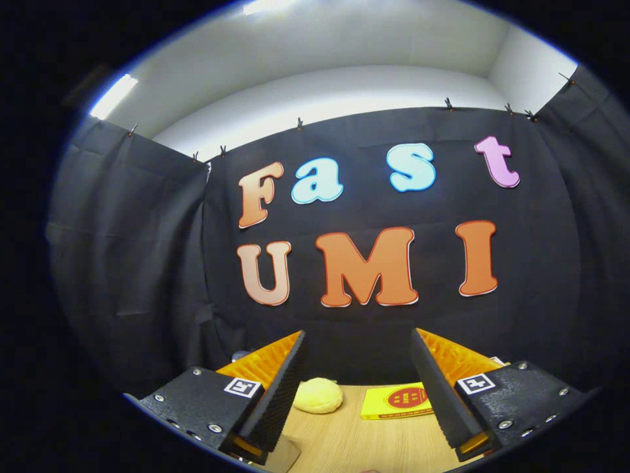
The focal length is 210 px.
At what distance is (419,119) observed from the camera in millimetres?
753

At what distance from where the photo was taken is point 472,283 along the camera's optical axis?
0.579 m

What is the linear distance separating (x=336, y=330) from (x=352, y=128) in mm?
991

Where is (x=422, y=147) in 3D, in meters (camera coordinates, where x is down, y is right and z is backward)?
(-0.425, 0.416, -0.726)

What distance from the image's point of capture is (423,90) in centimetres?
82.6

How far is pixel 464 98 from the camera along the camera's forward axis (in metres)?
0.726

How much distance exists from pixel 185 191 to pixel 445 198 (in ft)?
4.215

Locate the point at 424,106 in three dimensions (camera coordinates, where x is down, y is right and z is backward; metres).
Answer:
(-0.768, 0.499, -0.793)

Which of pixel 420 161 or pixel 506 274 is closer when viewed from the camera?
pixel 506 274

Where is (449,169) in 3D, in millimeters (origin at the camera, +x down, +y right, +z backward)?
(-305, 500, -671)

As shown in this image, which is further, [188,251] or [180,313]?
[188,251]

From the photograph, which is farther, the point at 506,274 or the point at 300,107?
the point at 300,107

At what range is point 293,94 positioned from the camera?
1161 millimetres

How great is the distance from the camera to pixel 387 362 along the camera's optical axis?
63.9 cm

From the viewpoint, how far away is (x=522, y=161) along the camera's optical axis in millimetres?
541

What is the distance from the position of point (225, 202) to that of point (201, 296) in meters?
0.575

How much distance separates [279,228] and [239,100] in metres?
1.458

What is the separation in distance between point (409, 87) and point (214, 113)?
1.601 meters

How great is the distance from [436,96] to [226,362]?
200.8cm

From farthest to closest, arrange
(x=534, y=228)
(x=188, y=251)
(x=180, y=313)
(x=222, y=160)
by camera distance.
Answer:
1. (x=222, y=160)
2. (x=188, y=251)
3. (x=180, y=313)
4. (x=534, y=228)

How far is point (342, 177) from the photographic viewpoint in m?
0.835

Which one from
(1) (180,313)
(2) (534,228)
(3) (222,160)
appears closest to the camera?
(2) (534,228)

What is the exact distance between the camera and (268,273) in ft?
2.963
